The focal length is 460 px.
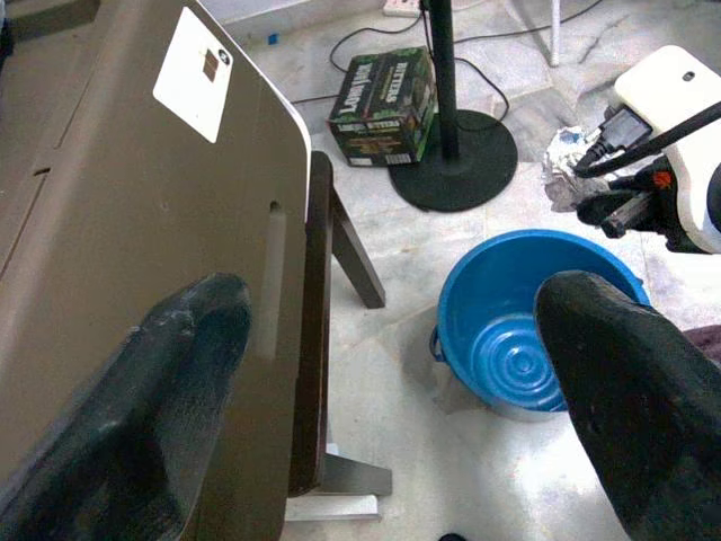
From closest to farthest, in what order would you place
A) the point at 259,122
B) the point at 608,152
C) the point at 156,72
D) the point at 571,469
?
the point at 608,152 → the point at 156,72 → the point at 259,122 → the point at 571,469

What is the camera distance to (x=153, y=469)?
0.063 m

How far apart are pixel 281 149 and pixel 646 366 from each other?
36.6 cm

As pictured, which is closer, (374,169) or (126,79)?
(126,79)

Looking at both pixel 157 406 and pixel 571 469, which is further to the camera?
pixel 571 469

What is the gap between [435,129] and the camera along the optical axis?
3.524 ft

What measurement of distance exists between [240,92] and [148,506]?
34.7cm

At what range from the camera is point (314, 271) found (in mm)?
466

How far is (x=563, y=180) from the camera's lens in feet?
0.916

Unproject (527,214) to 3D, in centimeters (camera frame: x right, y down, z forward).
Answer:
(34.4, -11.9, 94.9)

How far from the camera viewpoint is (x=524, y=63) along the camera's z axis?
1.135 meters

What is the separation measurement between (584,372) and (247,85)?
36.2 cm

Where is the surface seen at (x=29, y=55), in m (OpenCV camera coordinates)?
(-0.229, -0.150, 0.316)

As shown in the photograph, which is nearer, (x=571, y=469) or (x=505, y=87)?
(x=571, y=469)

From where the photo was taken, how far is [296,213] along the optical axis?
1.296ft

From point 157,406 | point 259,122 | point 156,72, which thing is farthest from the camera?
point 259,122

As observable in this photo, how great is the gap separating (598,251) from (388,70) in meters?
0.639

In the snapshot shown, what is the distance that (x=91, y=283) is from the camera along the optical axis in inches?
8.63

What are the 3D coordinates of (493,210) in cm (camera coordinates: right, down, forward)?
(28.0, -13.1, 97.0)

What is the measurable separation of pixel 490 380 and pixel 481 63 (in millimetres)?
811

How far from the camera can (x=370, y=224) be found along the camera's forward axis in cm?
102.2

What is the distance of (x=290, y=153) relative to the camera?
407 mm

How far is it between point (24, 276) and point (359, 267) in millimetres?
609
